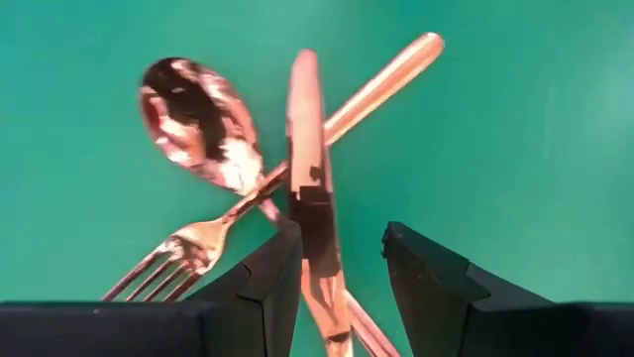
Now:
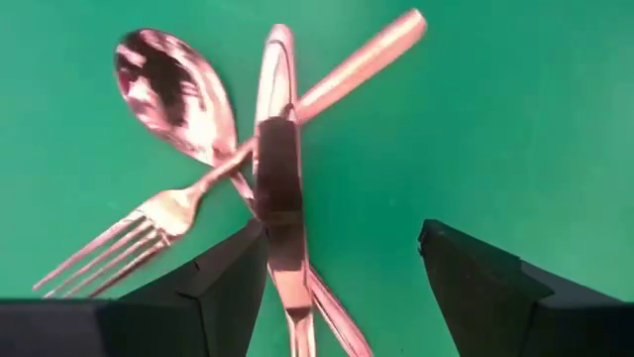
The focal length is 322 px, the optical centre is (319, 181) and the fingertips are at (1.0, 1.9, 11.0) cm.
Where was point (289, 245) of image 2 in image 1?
[326, 259]
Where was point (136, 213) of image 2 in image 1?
[163, 247]
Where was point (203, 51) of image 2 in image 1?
[229, 78]
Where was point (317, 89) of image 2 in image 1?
[342, 111]
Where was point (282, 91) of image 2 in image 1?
[310, 114]
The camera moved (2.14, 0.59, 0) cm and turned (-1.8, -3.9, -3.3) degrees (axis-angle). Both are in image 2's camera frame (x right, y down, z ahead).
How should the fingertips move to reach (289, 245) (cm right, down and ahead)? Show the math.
Same point in image 1: (326, 259)
Lens distortion: small
Without the rotation = (326, 259) rotated by (1.8, 3.9, 3.3) degrees = (344, 250)
Parallax in x = 344 - 289 = 55 px
Pixels from centre = 344 - 319 = 25 px
Depth = (focal length * move right - pixels from centre * move ahead) / parallax = (322 * 2.14 - 25 * 0) / 55 = (689.08 - 0) / 55 = 689.08 / 55 = 12.5 cm
Right of the camera = (x - centre x) * depth / focal length = (289 - 319) * 12.5 / 322 = -1.2 cm
Down from the camera = (y - centre y) * depth / focal length = (245 - 181) * 12.5 / 322 = 2.5 cm
Offset = (right, down, depth) - fingertips = (-1.2, 2.5, 12.5) - (1.0, 1.9, 11.0) = (-2.2, 0.6, 1.5) cm
Would the fingertips close on that exact spot? maybe
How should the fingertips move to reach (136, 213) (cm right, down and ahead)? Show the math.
Same point in image 1: (163, 247)
Lens distortion: small
Without the rotation = (163, 247) rotated by (1.8, 3.9, 3.3) degrees = (187, 227)
Parallax in x = 187 - 136 = 51 px
Pixels from centre = 187 - 319 = -132 px
Depth = (focal length * move right - pixels from centre * move ahead) / parallax = (322 * 2.14 - (-132) * 0) / 51 = (689.08 - 0) / 51 = 689.08 / 51 = 13.5 cm
Right of the camera = (x - centre x) * depth / focal length = (136 - 319) * 13.5 / 322 = -7.7 cm
Down from the camera = (y - centre y) * depth / focal length = (213 - 181) * 13.5 / 322 = 1.3 cm
Offset = (right, down, depth) - fingertips = (-7.7, 1.3, 13.5) - (1.0, 1.9, 11.0) = (-8.7, -0.6, 2.5) cm
Would the fingertips close on that exact spot? no
